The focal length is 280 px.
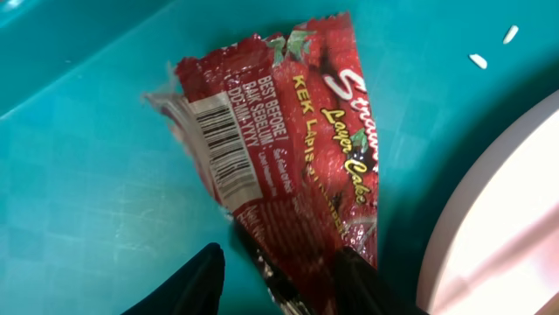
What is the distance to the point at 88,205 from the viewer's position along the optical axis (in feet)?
0.33

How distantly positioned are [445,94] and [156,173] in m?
0.10

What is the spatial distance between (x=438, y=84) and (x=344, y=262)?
0.07 m

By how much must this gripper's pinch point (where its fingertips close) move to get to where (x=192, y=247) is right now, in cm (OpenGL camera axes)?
(-3.2, 0.1, -1.0)

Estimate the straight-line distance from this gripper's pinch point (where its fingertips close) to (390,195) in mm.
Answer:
47

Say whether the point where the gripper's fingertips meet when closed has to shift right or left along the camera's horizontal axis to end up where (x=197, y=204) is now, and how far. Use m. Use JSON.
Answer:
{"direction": "left", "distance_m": 0.029}

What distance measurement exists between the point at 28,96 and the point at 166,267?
73 mm

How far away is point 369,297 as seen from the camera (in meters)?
0.06

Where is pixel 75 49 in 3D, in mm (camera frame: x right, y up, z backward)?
(-62, 33, -85)

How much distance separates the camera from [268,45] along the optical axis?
0.264 ft

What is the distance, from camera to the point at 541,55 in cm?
9.6

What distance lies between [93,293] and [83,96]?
0.242 ft

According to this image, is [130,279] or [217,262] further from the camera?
[130,279]

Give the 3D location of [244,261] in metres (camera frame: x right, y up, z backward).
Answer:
(-0.013, -0.039, -0.107)

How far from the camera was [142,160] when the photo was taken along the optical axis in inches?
3.82

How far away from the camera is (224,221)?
10.3cm

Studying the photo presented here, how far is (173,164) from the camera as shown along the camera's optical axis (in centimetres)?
9.8

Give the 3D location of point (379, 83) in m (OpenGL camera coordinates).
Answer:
(0.034, 0.025, -0.096)

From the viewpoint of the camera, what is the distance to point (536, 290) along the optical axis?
10.1cm

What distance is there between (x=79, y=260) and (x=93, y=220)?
0.02 meters

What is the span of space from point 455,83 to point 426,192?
0.04 meters

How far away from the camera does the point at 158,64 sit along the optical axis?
9.0cm
